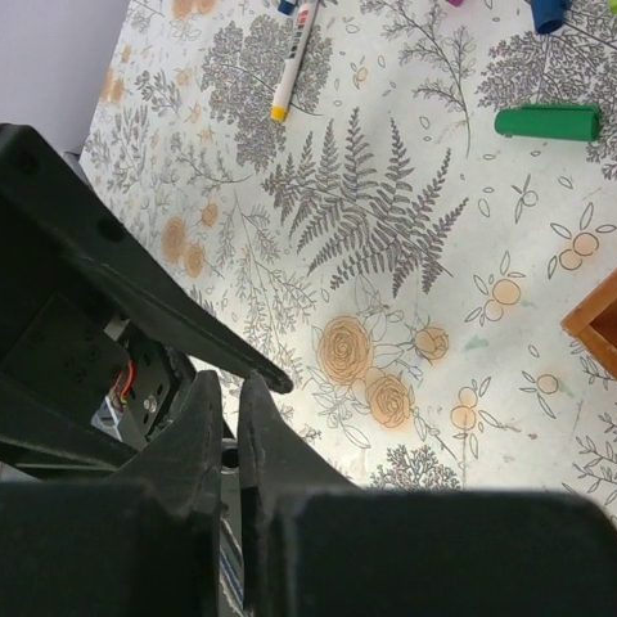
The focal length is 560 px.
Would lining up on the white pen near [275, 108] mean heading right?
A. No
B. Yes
B. Yes
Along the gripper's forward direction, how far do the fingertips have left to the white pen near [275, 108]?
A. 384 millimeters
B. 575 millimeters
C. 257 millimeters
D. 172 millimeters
C. 257 millimeters
